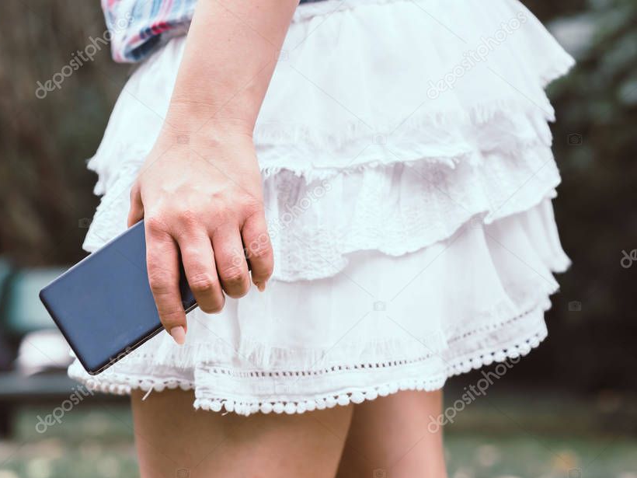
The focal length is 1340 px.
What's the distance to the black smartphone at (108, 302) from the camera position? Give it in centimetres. approx. 107.6 cm
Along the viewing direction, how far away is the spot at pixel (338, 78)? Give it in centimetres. approx. 117.9 cm
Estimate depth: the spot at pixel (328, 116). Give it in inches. approx. 46.2 in
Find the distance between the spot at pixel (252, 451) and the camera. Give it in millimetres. approx. 1096 mm
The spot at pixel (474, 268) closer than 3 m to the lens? yep
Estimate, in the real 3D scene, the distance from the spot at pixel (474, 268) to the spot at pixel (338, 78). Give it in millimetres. approx. 212 mm
